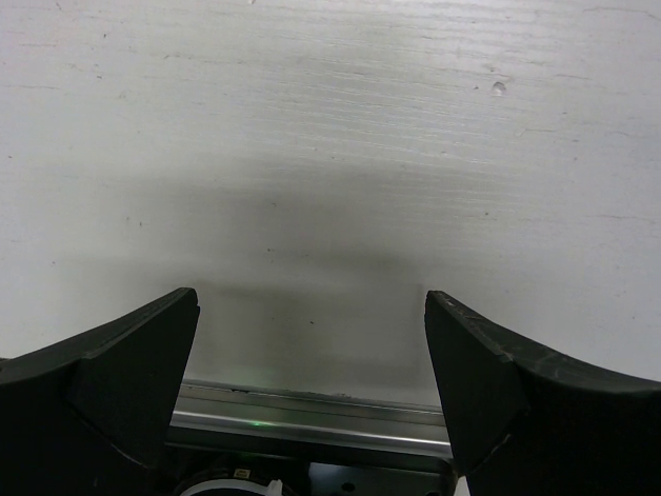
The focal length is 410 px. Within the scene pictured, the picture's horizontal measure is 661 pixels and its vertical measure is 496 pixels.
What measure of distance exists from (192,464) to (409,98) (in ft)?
0.620

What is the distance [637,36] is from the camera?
4.75 inches

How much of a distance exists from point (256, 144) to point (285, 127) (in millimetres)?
12

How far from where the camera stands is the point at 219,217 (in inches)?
6.03

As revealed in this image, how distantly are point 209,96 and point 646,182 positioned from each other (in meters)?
0.147

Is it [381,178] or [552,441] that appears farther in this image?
[381,178]

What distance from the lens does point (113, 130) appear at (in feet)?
0.469

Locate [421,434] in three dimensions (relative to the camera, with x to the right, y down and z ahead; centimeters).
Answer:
(4.3, 8.7, 19.2)

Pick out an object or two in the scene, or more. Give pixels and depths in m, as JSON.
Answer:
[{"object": "metal rail", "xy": [312, 422], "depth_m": 0.193}]

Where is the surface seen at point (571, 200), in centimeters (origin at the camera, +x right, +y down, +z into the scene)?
(8.2, -1.6, 14.1)

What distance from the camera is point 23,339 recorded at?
0.606ft

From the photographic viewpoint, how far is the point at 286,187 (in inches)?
5.78

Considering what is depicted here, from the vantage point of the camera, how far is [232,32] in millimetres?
128

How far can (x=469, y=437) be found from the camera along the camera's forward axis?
10.3cm

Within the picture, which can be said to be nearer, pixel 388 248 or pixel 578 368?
pixel 578 368

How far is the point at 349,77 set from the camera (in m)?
0.131

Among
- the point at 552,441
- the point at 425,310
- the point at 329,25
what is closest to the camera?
the point at 552,441

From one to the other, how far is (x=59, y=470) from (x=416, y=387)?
0.138m
